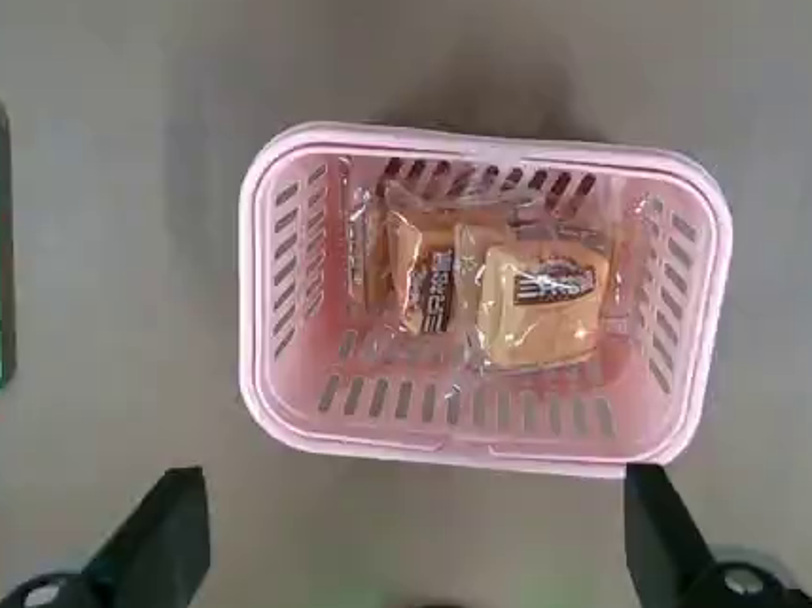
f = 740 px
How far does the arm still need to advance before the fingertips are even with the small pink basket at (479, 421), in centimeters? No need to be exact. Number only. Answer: 30
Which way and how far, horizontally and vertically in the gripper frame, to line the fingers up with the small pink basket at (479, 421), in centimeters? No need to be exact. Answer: right: 2 and down: 11
